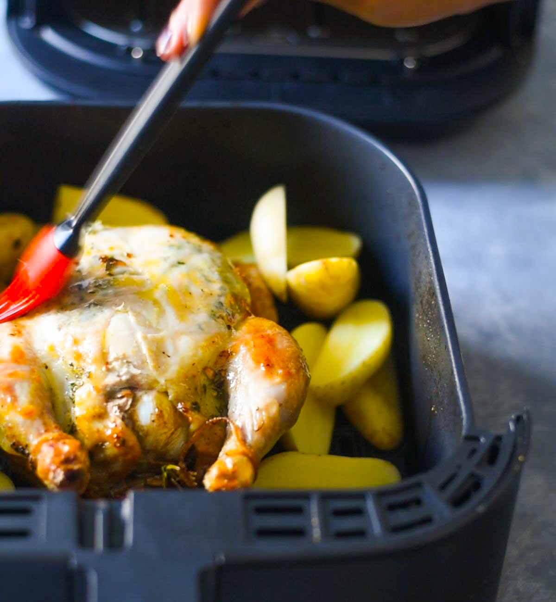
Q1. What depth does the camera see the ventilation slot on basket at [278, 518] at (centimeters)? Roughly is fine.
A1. 54 cm

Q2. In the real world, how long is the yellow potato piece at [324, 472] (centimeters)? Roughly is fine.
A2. 7 cm

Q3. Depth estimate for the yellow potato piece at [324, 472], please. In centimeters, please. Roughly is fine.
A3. 66 cm

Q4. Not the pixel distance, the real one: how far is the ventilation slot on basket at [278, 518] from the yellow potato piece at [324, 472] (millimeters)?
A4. 119 mm

